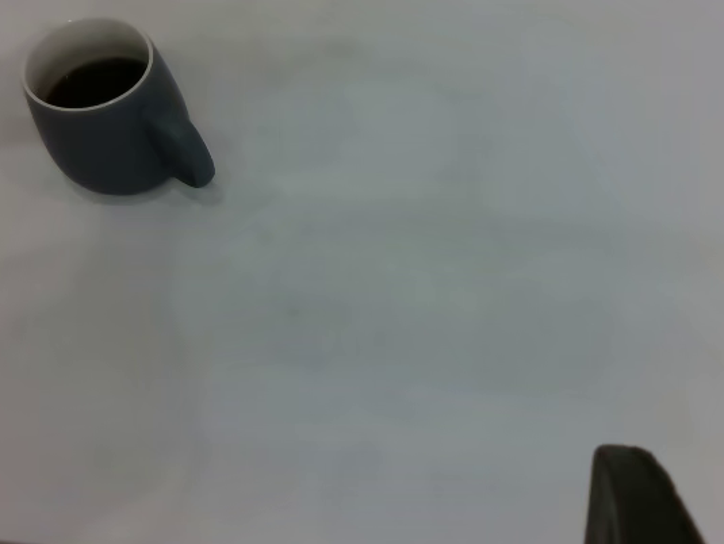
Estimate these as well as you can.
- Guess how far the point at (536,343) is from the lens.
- around 20.3 inches
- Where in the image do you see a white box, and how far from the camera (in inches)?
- no white box in view
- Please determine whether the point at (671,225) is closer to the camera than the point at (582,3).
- yes
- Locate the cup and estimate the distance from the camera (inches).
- (110,114), 20.1 inches
